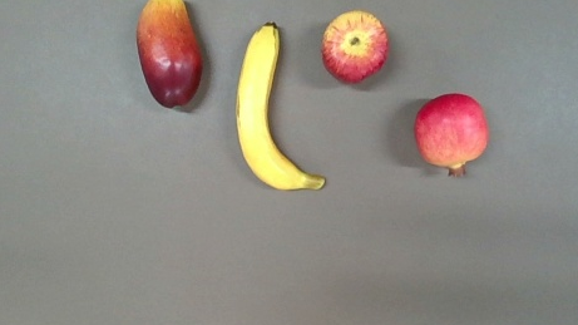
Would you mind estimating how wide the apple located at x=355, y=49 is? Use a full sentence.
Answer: The estimated width of the apple located at x=355, y=49 is 69 millimetres.
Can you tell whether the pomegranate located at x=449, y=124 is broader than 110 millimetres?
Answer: Nope
